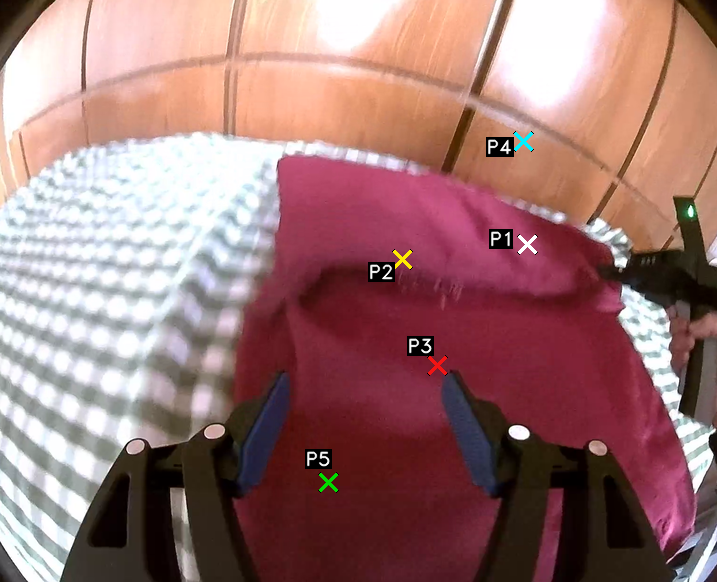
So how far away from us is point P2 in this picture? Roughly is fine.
21cm
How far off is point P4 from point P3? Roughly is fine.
47cm
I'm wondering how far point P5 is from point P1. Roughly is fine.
27cm
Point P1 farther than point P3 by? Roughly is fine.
9cm
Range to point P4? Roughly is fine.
41cm
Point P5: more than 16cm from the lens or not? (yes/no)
No
